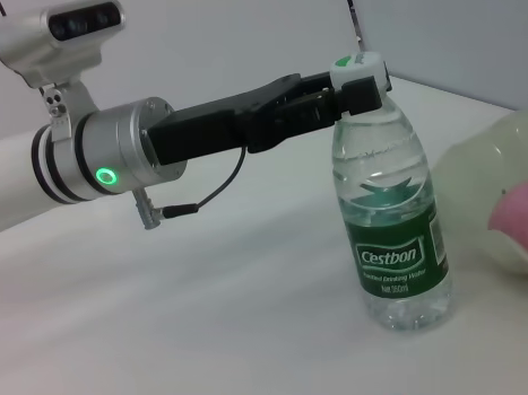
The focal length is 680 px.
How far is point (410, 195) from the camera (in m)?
0.395
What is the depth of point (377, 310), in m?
0.442
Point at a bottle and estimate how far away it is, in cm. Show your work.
Location: (390, 225)
Opposite edges: (343, 215), (435, 195)
Apparent span = √((435 - 343)² + (215 - 195)²) = 94 px
True span ≈ 5.6 cm
Depth = focal length × true span / apparent span = 680 × 5.6 / 94 = 40.5 cm
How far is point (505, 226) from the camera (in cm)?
44.0
